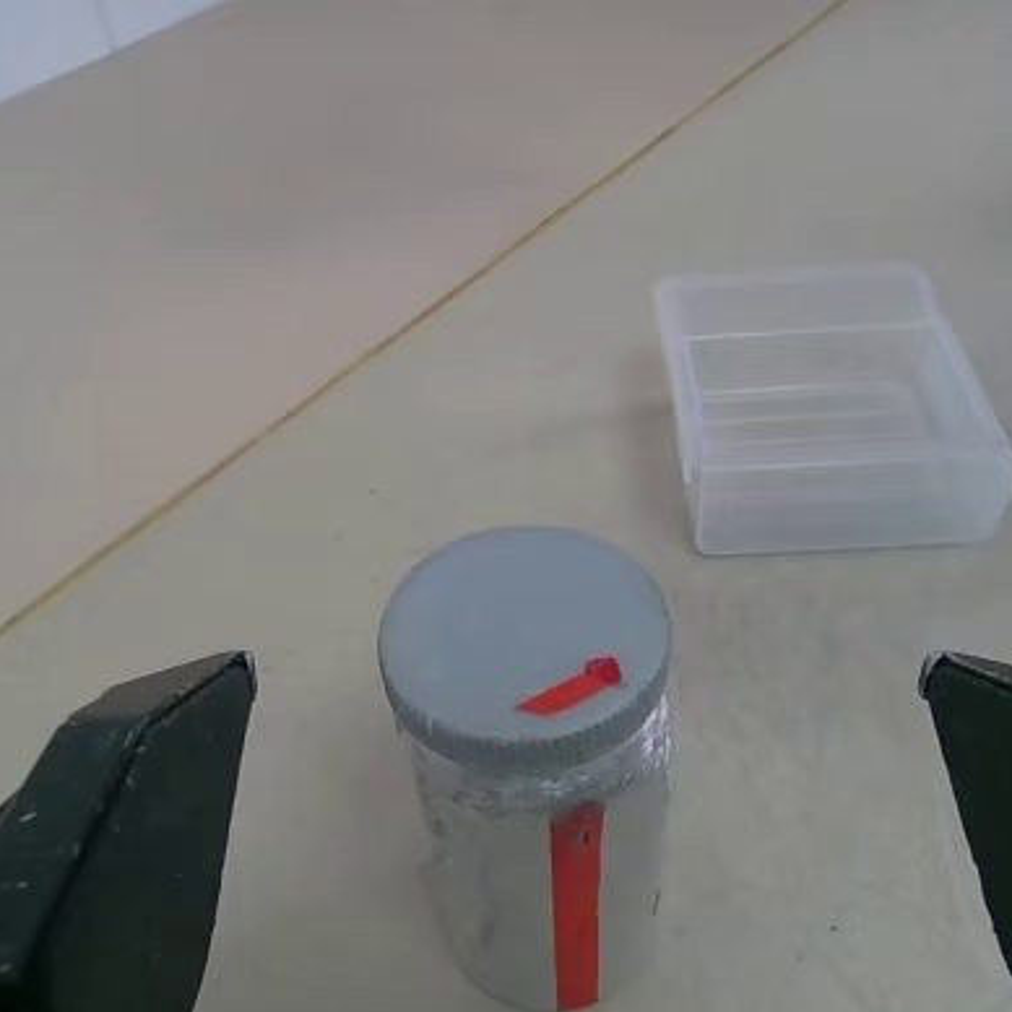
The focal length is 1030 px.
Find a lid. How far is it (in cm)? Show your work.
Location: (521, 643)
Endpoints: (378, 647), (667, 647)
Size in the image = 667 - 378 = 289 px
Physical size ≈ 4.5 cm
Depth = focal length · physical size / size in the image = 1030 · 4.5 / 289 = 16.0 cm
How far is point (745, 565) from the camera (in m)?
0.306
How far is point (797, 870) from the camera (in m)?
0.242
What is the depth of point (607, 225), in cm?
44.7
